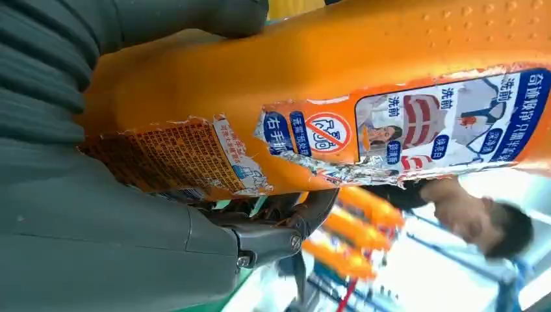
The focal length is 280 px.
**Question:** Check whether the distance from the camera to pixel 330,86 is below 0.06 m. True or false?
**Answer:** False

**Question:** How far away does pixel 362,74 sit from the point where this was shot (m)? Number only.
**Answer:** 0.105

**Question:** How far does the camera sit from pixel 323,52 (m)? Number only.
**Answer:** 0.105

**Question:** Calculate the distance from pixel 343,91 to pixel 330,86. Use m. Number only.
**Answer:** 0.005

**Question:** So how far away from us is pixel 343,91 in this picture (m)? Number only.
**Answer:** 0.108

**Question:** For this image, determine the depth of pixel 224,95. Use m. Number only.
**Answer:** 0.116

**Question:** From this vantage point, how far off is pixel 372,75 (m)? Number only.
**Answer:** 0.104

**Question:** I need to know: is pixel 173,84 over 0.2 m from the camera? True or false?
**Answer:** False

